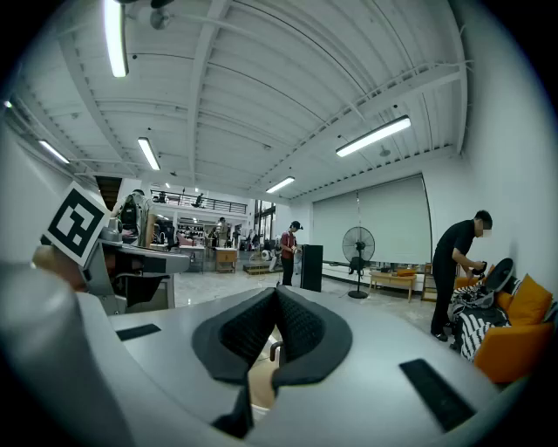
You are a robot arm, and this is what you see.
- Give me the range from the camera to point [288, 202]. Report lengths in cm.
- 514.7 cm
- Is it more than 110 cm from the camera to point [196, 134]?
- Yes
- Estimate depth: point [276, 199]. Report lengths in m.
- 4.985 m
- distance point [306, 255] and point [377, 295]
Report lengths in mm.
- 1713 mm
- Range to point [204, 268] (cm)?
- 363.7 cm
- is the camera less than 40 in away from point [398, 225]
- No
